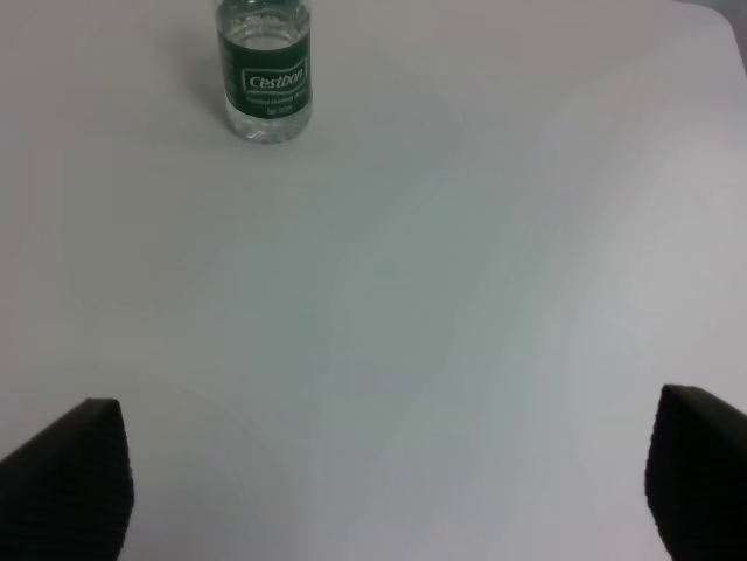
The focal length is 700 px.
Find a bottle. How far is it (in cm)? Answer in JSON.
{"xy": [266, 82], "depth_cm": 41.5}
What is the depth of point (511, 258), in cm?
41.9
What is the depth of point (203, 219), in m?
0.415
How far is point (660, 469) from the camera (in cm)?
11.8
